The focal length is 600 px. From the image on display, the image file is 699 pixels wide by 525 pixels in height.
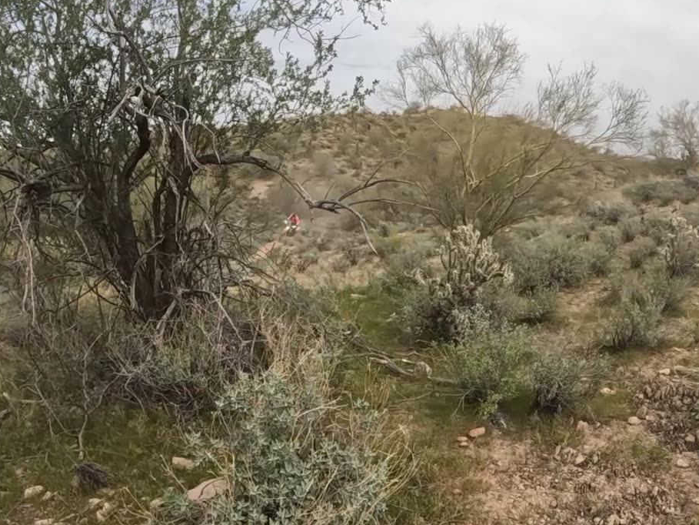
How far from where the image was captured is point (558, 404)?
4.22 metres

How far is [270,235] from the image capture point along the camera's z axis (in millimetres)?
10008

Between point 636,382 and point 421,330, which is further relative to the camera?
point 421,330

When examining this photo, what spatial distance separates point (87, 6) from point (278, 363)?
289 centimetres

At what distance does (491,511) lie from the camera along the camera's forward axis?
333cm

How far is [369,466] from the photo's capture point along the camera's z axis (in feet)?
10.5

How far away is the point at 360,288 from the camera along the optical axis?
26.6 feet

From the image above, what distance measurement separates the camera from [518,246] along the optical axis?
925 cm

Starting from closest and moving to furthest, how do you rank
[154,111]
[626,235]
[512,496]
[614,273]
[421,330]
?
[512,496], [154,111], [421,330], [614,273], [626,235]

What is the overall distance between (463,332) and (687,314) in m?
2.68

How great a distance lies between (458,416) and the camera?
14.3ft

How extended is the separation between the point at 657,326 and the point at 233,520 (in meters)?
4.50

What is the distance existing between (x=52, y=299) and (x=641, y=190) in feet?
57.6

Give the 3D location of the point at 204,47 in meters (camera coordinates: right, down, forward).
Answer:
(-1.10, -1.63, 4.62)

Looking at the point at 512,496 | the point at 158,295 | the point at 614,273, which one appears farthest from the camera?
the point at 614,273

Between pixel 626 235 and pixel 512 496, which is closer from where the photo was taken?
pixel 512 496

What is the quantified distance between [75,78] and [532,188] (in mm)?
8215

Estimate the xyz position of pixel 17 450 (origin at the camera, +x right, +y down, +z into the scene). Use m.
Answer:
(-2.13, 1.21, 3.98)

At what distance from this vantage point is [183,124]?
3692 mm

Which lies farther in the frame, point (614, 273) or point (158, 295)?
point (614, 273)

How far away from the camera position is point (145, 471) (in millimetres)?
3735

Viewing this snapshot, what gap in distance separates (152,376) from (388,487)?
6.75ft

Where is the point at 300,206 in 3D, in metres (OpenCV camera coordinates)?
(-1.39, -1.60, 17.21)
